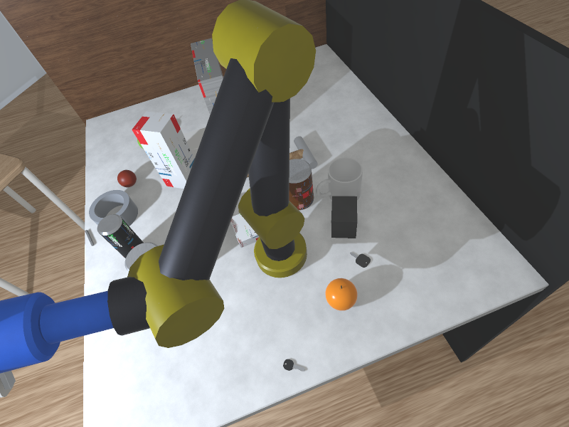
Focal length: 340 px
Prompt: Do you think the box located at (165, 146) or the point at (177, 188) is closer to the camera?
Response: The box located at (165, 146)

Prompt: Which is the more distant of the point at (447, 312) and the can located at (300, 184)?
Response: The can located at (300, 184)

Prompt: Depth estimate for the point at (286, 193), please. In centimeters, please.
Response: ~58.0 cm

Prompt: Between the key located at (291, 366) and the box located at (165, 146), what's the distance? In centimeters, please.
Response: ~55.3 cm

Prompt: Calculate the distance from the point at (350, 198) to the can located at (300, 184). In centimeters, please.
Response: ~11.5 cm

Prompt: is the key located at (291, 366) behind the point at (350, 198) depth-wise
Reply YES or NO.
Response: NO

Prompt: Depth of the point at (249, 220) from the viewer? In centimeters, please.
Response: ~62.9 cm

